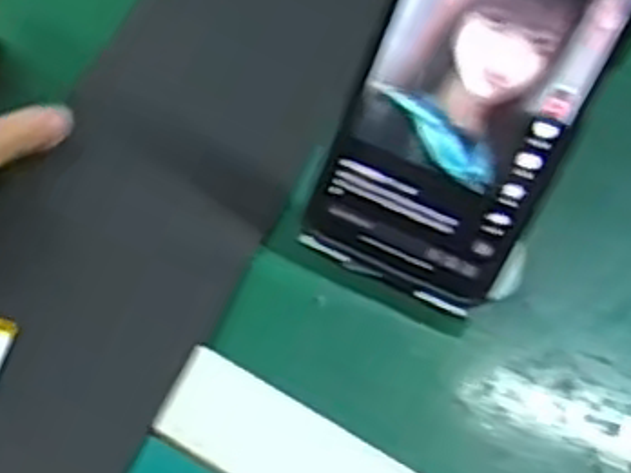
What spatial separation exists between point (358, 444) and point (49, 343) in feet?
0.411

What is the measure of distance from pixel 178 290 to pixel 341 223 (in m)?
0.072

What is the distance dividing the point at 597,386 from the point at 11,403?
0.763ft

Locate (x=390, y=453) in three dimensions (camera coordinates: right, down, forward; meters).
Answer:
(0.029, 0.084, 0.410)

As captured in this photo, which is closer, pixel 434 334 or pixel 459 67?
pixel 459 67

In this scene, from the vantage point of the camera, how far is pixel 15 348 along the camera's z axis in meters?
0.396

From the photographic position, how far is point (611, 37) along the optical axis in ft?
1.256

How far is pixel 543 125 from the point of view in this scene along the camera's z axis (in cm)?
40.1

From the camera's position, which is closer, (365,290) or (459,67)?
(459,67)

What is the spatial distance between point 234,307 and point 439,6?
0.137 m

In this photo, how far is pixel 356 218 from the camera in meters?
0.435

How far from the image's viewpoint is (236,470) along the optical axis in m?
0.398

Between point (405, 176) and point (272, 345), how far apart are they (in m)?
0.084

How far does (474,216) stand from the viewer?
0.422 metres

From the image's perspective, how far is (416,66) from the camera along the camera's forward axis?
0.405 metres

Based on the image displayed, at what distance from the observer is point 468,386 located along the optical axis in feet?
1.412

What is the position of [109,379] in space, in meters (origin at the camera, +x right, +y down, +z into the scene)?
(-0.079, 0.055, 0.400)

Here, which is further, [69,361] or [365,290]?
[365,290]

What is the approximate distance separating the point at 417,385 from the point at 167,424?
4.00 inches

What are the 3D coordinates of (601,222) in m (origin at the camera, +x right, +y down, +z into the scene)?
(0.122, -0.005, 0.481)

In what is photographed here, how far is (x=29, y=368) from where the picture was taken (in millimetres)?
394
